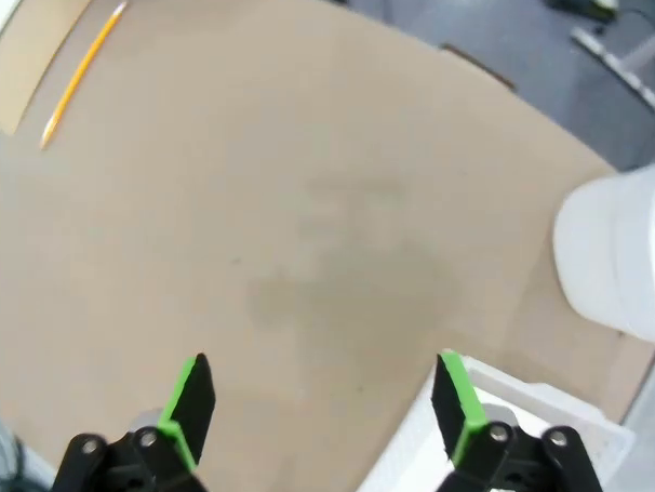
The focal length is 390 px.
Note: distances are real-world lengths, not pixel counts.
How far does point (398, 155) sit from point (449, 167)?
4.5 centimetres

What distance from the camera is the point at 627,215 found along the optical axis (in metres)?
0.212

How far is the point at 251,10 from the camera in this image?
1.048 ft

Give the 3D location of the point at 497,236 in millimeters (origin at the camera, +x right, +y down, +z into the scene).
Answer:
(148, -9, 320)

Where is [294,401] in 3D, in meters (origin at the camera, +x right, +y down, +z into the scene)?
(-0.029, 0.136, 0.326)

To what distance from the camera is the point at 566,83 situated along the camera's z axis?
1.183 m

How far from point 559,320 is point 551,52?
1.331 metres

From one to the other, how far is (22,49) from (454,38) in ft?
4.197

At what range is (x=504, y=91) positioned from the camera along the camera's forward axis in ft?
1.041

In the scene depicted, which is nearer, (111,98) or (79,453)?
(79,453)

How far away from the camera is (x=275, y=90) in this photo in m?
0.321

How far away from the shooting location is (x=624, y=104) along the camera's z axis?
1181 mm

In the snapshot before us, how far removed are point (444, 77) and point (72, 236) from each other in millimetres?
378

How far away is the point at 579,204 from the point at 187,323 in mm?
353

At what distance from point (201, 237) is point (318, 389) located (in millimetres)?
165

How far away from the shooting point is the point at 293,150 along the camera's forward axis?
32.2 cm

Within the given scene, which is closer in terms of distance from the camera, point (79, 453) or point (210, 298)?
point (79, 453)

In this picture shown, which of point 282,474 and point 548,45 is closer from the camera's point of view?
point 282,474

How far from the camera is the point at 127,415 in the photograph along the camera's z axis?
0.330m

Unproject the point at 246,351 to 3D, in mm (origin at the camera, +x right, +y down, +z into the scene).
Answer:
(-69, 91, 326)

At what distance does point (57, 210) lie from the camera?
12.84 inches

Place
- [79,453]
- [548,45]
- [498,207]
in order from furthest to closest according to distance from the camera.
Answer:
[548,45] > [498,207] > [79,453]

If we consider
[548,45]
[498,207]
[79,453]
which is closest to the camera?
[79,453]
